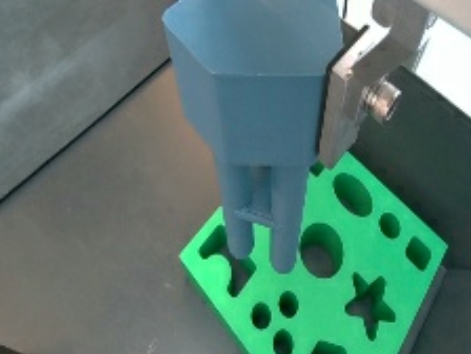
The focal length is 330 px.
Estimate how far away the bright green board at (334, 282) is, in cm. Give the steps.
Real size ≈ 24.1 cm
Opposite edges: (245, 348), (419, 221)
Size in the image = √((419 - 245)² + (348 - 221)²) = 215 px
Depth = focal length × real size / size in the image = 330 × 24.1 / 215 = 37.0 cm
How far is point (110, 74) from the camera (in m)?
0.53
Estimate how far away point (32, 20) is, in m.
0.47
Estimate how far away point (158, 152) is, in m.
0.50
